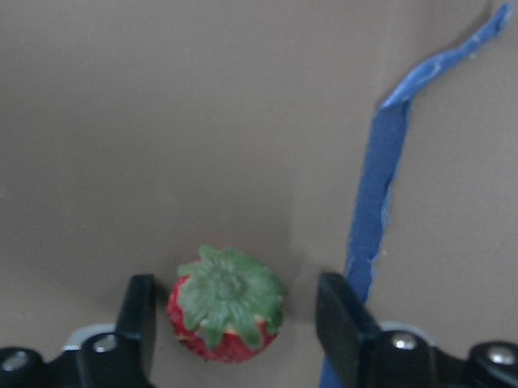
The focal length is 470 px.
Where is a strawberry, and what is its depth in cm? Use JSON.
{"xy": [224, 308], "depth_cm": 13.0}
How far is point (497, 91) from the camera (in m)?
0.128
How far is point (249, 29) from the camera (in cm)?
12.6
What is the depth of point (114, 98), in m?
0.134
